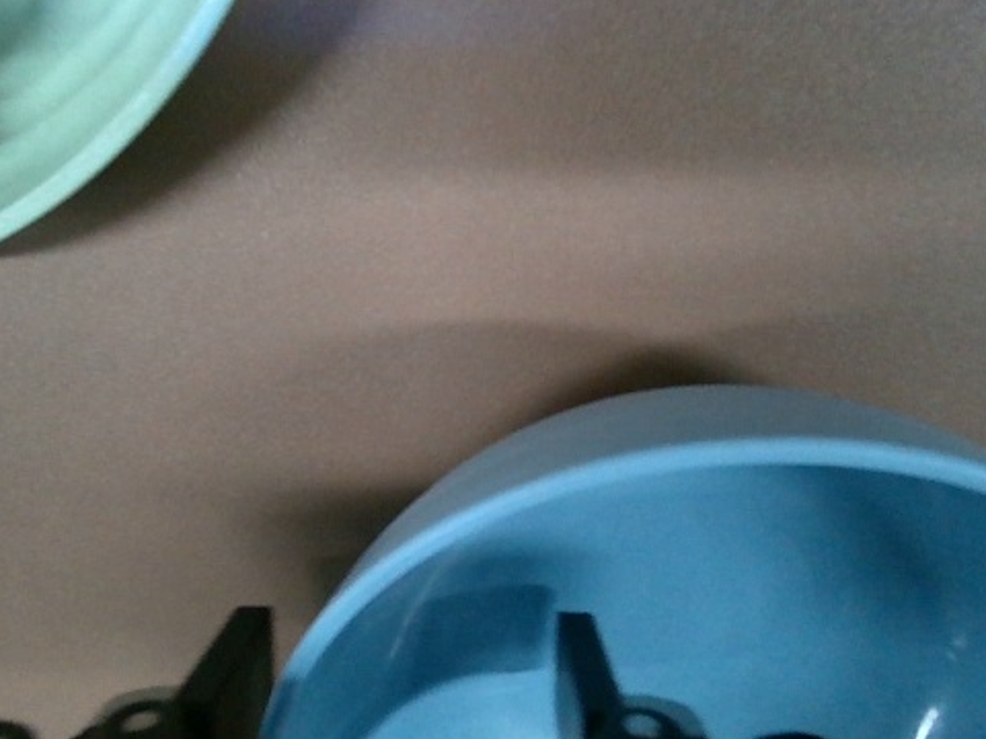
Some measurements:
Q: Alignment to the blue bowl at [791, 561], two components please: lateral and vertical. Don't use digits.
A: Seven centimetres right / three centimetres up
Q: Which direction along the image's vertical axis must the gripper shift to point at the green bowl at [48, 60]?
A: Up
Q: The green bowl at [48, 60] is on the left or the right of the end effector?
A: Left
